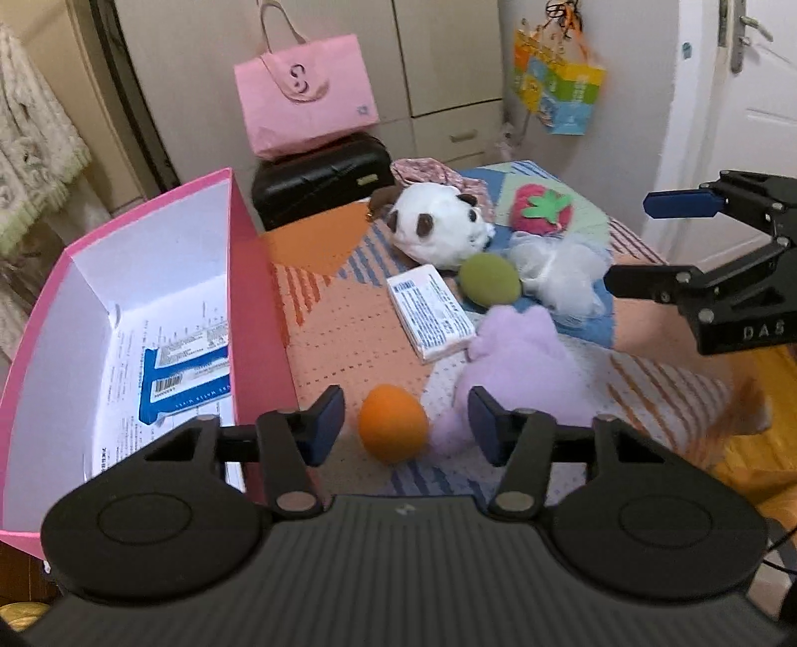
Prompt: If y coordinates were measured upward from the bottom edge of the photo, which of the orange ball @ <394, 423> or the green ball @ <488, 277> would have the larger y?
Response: the green ball

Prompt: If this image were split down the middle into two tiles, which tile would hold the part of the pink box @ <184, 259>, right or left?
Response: left

